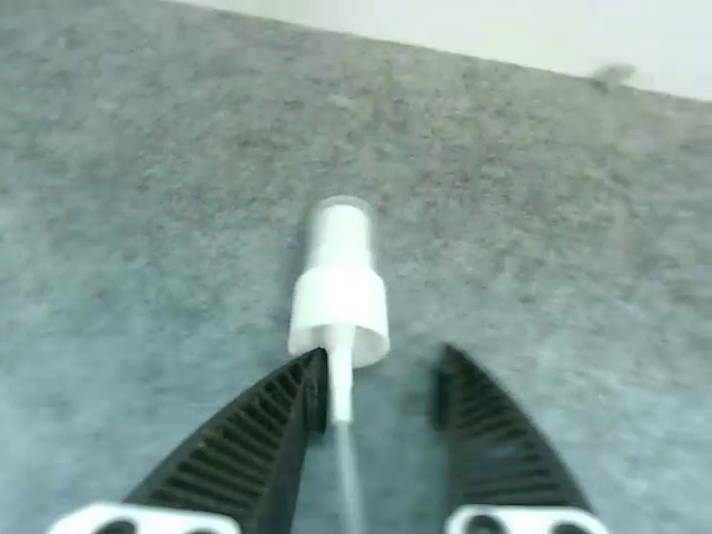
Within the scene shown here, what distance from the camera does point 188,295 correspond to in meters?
0.121

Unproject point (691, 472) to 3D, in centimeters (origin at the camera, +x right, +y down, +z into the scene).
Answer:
(6.8, 4.3, 10.6)

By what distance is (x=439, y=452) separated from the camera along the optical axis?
10.6 cm

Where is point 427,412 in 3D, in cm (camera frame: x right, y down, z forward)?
(1.3, 3.1, 11.0)

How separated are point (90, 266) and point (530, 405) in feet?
0.359

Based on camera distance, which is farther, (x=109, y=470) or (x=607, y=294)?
(x=607, y=294)

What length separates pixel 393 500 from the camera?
0.331ft

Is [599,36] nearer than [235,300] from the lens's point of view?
No

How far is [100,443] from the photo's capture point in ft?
0.341

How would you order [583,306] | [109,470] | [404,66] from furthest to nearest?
[404,66]
[583,306]
[109,470]

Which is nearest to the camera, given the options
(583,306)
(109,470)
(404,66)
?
(109,470)

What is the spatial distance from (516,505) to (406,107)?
116 mm

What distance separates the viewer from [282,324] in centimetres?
11.8

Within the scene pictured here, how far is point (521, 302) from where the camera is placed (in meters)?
0.124

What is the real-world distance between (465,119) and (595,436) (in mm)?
95

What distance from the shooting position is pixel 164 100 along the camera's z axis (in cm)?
15.2

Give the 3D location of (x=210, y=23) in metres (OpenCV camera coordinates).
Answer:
(-0.053, -0.083, 0.170)

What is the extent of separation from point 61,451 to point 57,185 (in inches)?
2.81

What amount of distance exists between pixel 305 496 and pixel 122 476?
3.7cm

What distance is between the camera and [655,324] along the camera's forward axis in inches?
4.81

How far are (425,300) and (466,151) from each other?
50 mm

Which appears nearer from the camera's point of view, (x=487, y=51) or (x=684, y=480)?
(x=684, y=480)

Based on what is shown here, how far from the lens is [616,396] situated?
4.45 inches
